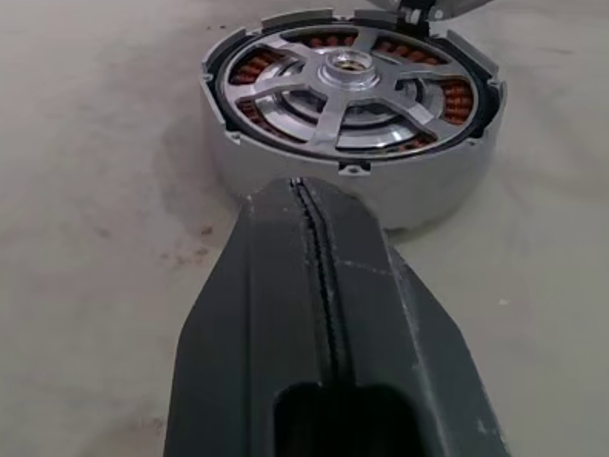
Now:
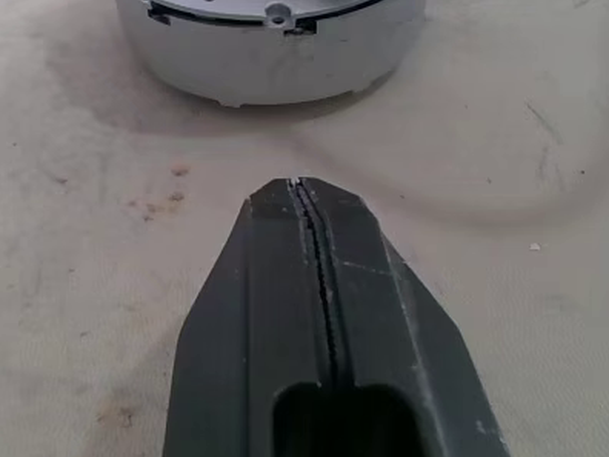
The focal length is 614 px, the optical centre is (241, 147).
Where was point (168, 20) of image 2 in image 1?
moved
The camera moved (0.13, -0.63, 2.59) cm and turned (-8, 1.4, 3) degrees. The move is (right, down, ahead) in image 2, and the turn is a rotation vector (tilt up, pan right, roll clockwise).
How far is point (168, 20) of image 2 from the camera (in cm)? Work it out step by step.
In image 1: it moved, so can't triangulate
Depth ≈ 14.5 cm
